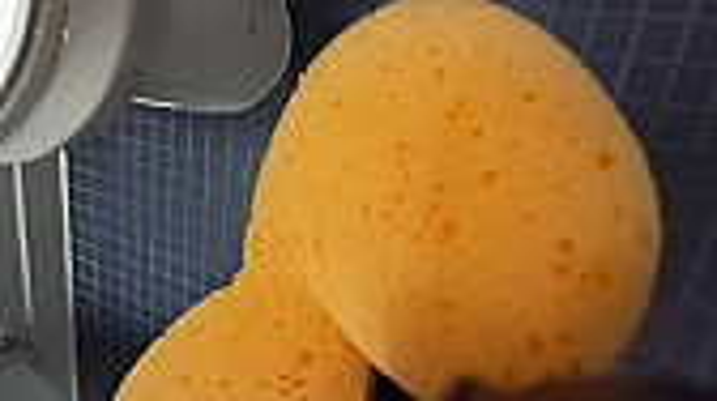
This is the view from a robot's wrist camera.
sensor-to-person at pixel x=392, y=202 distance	Not visible.
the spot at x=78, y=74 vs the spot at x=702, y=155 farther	The spot at x=702, y=155.
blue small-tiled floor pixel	x=160, y=215
